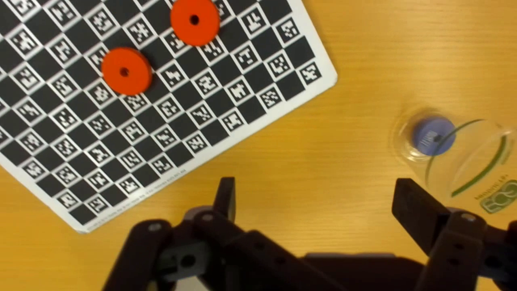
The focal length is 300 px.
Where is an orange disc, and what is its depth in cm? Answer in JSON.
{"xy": [194, 13], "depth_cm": 22.0}
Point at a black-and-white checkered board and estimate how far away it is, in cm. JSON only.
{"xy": [97, 146], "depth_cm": 26.8}
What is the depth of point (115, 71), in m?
0.233
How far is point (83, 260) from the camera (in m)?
0.326
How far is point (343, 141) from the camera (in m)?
0.285
